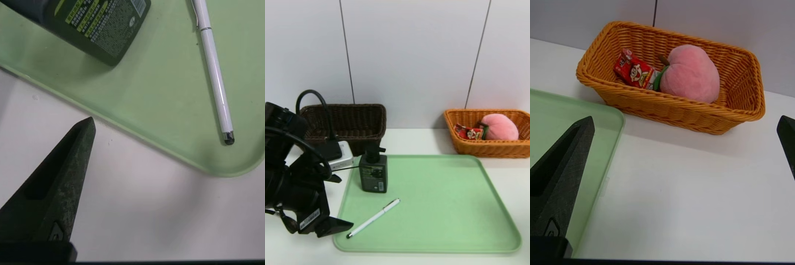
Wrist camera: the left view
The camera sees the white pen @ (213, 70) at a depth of 17.9 centimetres.
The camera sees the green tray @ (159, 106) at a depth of 19.6 centimetres.
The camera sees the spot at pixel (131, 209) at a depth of 21.0 centimetres.
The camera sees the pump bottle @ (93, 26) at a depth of 14.1 centimetres.
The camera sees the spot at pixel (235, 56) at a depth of 17.7 centimetres.
